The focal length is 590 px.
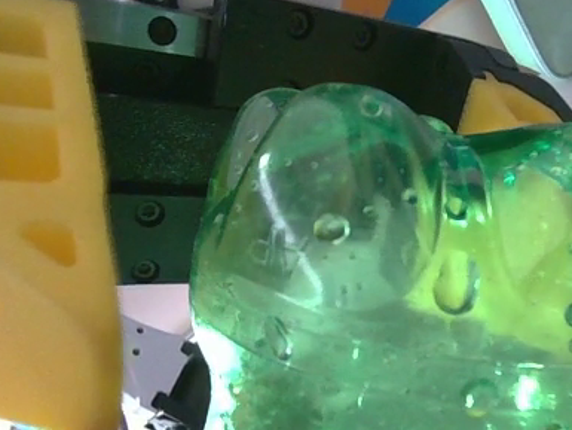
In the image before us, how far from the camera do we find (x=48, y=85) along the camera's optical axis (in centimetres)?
8.1

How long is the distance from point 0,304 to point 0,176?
0.02 m

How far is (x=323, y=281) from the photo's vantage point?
56mm

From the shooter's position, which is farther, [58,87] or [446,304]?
[58,87]

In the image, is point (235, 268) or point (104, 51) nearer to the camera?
point (235, 268)

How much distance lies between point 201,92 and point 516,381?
0.339 feet

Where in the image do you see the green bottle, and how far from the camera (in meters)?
(422,402), 0.058 meters

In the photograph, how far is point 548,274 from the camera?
5.5cm

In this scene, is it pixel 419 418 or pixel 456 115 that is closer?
pixel 419 418

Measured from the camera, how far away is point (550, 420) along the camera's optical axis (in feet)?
0.19

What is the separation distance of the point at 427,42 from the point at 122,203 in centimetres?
8.1

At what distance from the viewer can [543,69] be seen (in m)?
0.66

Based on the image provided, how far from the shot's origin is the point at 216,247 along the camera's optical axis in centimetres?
6.4

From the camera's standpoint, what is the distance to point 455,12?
0.72m

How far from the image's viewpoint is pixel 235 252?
6.2 centimetres

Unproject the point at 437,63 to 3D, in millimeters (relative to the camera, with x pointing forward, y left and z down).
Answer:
(144, -37, -37)

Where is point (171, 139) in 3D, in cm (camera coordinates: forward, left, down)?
(13.5, 2.5, -1.6)
